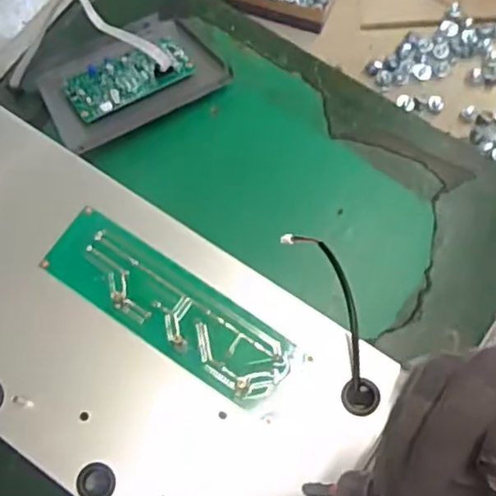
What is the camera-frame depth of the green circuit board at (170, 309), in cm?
46.3
